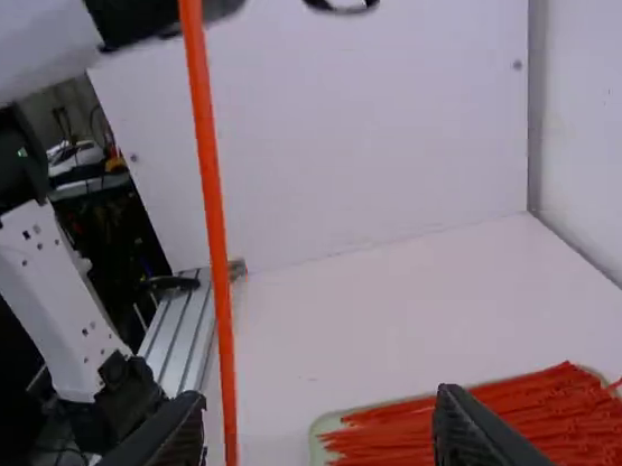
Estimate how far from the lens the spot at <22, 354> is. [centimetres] approximately 169.8 cm
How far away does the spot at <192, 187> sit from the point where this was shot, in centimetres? approximately 86.6 cm
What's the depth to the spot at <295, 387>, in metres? approximately 0.631 m
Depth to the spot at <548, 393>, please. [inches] approximately 20.1 in
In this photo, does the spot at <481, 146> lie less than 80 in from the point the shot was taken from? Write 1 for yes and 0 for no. 1
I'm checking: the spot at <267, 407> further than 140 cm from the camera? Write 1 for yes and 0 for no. 0
